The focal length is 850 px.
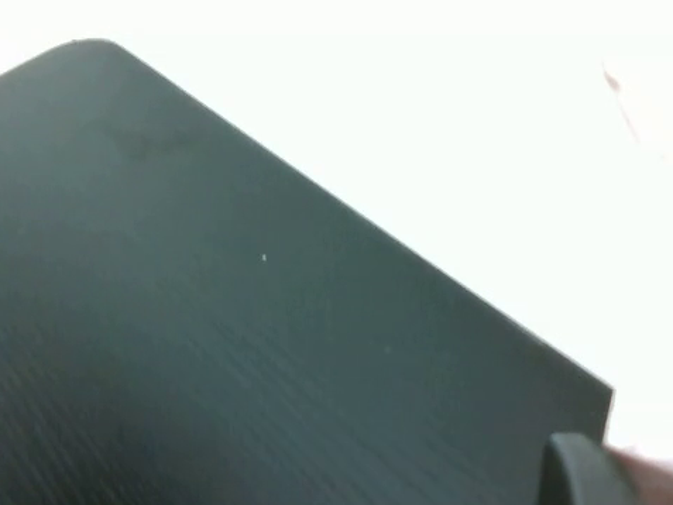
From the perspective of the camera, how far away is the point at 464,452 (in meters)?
0.301

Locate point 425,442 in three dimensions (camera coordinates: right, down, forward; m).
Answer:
(0.032, 0.068, 0.305)

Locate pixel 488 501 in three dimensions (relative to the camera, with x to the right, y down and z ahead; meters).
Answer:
(0.051, 0.084, 0.288)

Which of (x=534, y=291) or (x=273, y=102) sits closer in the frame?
(x=534, y=291)

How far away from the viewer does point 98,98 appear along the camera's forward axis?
47.2 centimetres

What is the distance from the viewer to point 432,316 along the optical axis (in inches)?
13.52

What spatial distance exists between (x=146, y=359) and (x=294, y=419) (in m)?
0.069

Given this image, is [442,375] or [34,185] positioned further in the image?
[34,185]

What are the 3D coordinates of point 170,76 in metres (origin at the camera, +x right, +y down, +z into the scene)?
(-0.092, -0.097, 0.474)

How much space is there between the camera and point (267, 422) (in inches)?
12.49

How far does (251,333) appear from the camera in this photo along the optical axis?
0.347 meters

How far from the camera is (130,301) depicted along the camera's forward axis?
1.201 feet

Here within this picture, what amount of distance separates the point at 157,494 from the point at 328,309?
3.93 inches

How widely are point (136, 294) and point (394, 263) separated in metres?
0.112

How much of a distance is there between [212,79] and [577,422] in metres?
0.271

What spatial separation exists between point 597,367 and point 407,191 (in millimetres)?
119

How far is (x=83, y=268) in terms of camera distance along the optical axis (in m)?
0.382

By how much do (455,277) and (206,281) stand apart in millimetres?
106

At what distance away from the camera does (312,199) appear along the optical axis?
15.67 inches

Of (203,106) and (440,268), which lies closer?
(440,268)

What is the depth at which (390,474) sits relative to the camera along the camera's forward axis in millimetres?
298
